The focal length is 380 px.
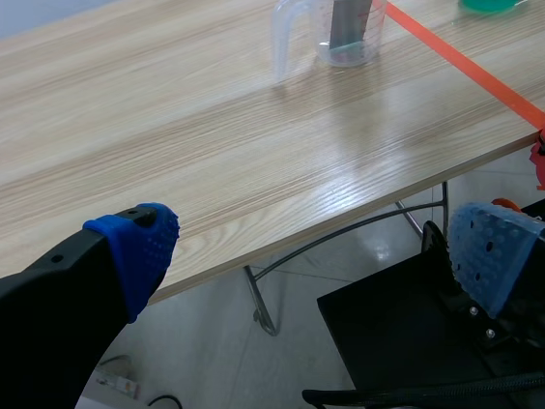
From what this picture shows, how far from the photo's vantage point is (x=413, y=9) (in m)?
0.487

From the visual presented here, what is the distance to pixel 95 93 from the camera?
49.6cm

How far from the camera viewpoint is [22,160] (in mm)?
437

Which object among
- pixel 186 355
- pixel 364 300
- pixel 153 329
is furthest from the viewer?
pixel 153 329

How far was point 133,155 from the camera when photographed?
40.7 cm

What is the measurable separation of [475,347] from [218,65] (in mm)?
463

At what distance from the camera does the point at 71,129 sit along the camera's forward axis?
1.496ft

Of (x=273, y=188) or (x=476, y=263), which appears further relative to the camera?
(x=273, y=188)

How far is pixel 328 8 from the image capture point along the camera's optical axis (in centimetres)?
37.1

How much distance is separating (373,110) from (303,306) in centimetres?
75.7

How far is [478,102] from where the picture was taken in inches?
14.40

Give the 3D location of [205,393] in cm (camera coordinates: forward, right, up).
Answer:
(95.8, -16.9, -47.6)

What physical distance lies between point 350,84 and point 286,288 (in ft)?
2.506

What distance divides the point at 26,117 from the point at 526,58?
593mm

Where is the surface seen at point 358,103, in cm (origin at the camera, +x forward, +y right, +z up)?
(39.3, 9.0, 10.5)

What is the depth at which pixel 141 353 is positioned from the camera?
1.055 m

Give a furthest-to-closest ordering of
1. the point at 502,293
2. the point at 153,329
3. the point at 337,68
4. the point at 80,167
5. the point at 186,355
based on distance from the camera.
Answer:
1. the point at 153,329
2. the point at 186,355
3. the point at 337,68
4. the point at 80,167
5. the point at 502,293

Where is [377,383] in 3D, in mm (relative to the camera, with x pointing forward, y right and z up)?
(445, 124, -213)

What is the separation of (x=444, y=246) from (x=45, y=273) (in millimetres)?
497

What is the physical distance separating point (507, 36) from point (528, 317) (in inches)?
17.70

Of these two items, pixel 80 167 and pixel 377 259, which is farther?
pixel 377 259

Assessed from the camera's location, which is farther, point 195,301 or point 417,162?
point 195,301

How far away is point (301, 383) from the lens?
92.5 centimetres
